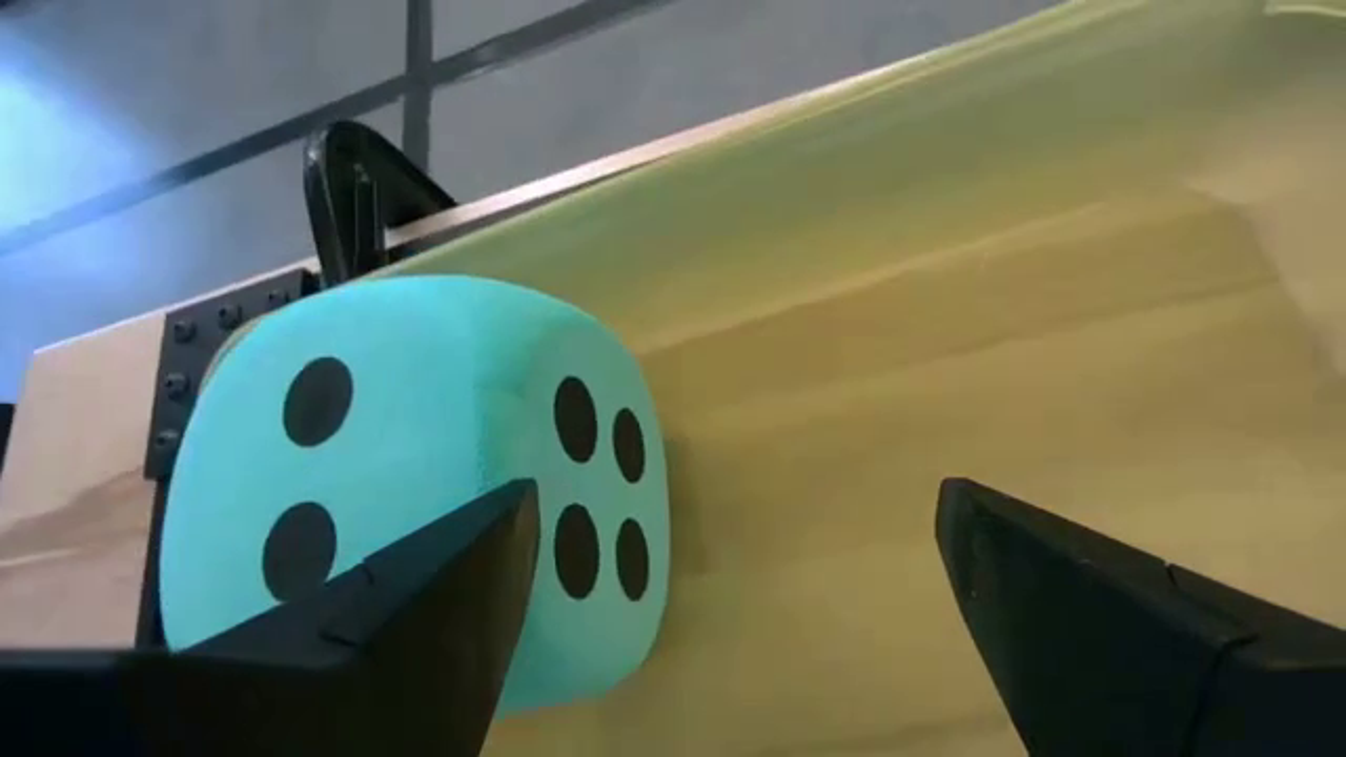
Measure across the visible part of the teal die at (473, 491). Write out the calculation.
Real size ≈ 9.9 cm
Endpoints: (186, 436), (667, 529)
Size in pixels = √((667 - 186)² + (529 - 436)²) = 490 px
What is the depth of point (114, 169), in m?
1.817
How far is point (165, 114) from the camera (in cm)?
181.3
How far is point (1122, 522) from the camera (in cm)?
15.2
